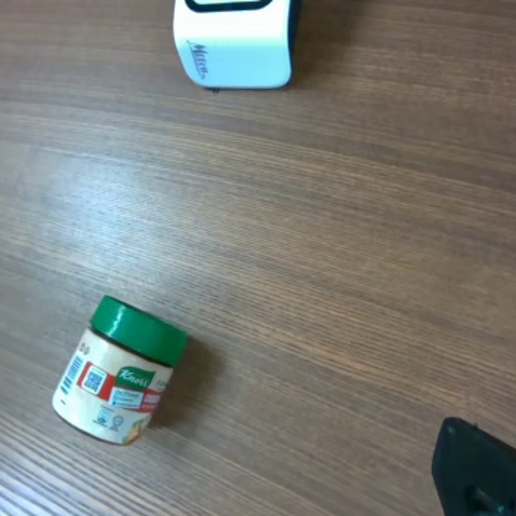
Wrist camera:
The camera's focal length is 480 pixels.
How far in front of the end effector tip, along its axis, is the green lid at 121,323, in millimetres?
Approx. 188 mm.
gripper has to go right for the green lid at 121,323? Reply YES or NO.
NO.
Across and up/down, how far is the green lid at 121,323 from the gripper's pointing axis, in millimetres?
Left by 53 mm and down by 88 mm.
